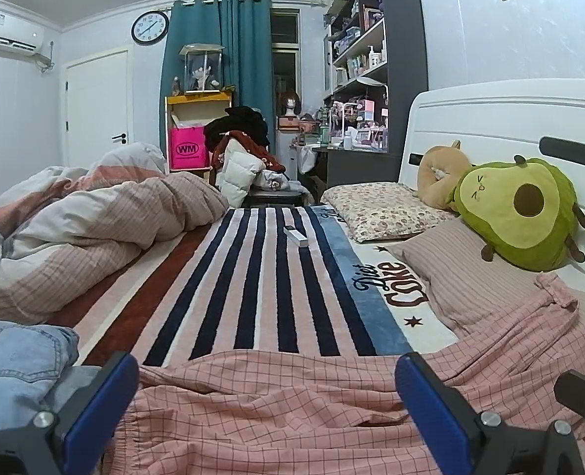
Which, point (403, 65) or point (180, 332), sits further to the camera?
point (403, 65)

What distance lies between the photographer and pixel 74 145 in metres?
2.68

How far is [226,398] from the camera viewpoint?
0.31 m

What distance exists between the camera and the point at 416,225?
96.2 centimetres

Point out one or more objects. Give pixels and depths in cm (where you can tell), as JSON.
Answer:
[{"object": "striped blanket", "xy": [270, 279], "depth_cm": 71.9}, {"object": "bunched duvet", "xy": [47, 234], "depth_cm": 53.5}, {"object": "white headboard", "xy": [517, 115]}, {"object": "small white box", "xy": [297, 236], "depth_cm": 97.3}, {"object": "avocado plush", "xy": [522, 209], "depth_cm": 56.7}]

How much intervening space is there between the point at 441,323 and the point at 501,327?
148mm

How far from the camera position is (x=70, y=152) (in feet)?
8.83

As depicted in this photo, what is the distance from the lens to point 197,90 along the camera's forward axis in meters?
2.53

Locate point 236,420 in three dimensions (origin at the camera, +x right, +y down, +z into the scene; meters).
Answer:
(-0.061, 0.212, 0.300)

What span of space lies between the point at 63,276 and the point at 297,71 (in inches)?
117.34

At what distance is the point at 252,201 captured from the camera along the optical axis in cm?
205.4

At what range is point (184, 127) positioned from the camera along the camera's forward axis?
2597 millimetres

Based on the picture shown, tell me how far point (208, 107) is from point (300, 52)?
1129 mm

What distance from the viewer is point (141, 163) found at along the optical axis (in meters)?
0.88

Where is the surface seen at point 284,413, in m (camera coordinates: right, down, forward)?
(-0.006, 0.208, 0.317)

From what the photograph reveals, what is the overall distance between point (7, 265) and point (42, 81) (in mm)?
3227

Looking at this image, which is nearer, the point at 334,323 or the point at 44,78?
the point at 334,323

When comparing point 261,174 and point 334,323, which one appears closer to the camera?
point 334,323
